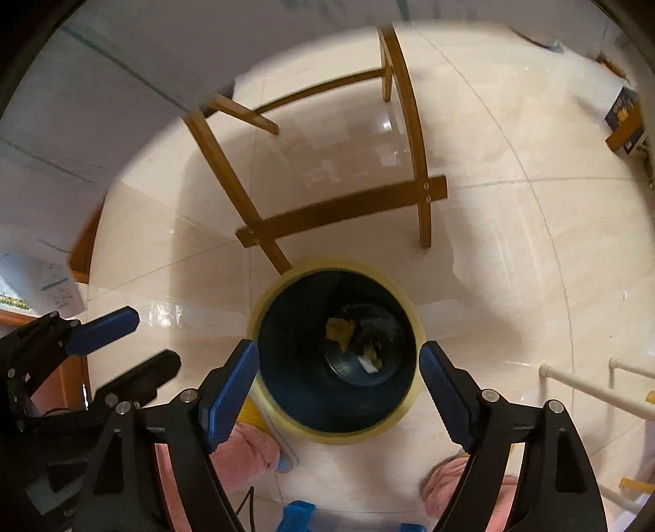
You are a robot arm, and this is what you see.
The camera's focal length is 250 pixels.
Verify: the wrappers at <339, 329> has smaller depth from the camera than point <184, 290>. Answer yes or no.
Answer: Yes
At what distance from the camera does point <537, 356> appear? (in inches)
Answer: 15.6
nearer the camera? point <127, 300> or point <256, 463>
Answer: point <256, 463>
Let me know the depth of point <252, 476>. (in inches)
Answer: 14.6
Tell me how far into the scene point <295, 405> sits, measured from the camera. (in inches)
Answer: 13.9
